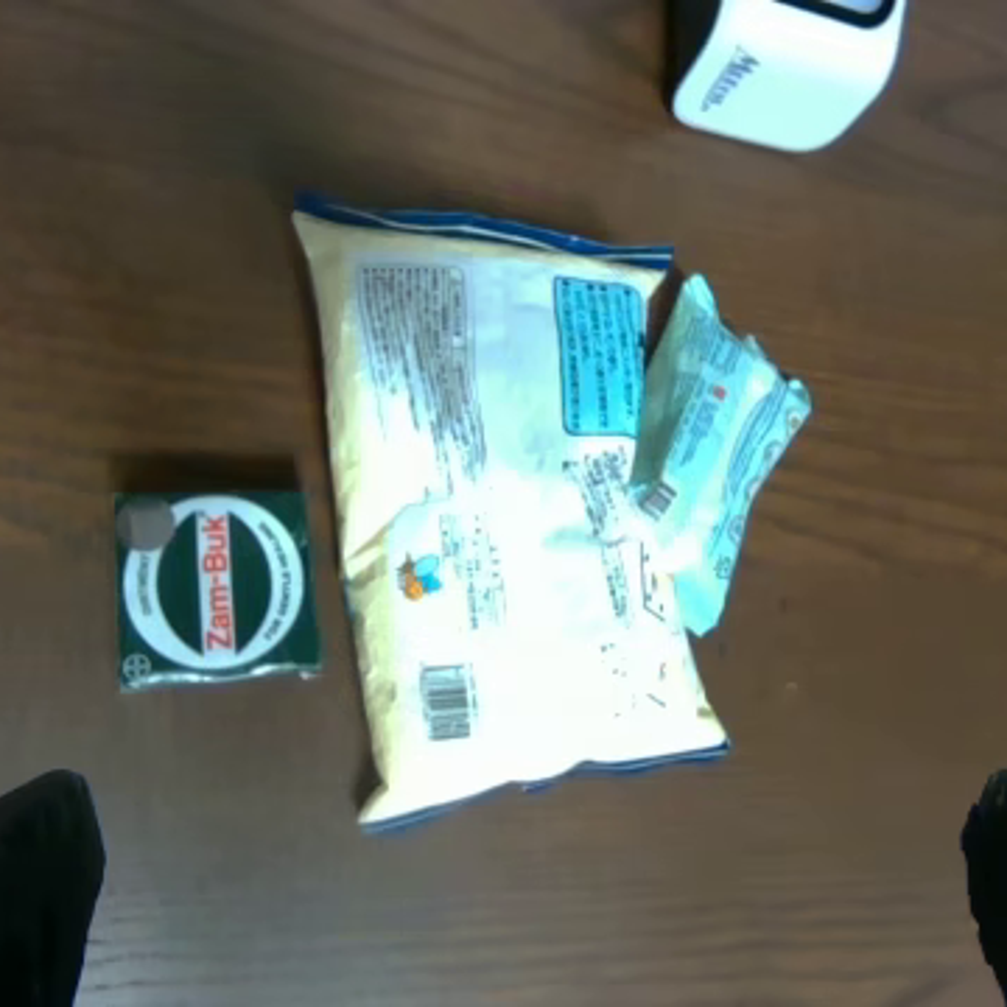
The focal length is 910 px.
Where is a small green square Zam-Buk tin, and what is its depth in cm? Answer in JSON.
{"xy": [216, 546], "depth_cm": 29.4}
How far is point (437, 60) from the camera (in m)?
0.380
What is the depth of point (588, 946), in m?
0.341
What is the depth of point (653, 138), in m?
0.412
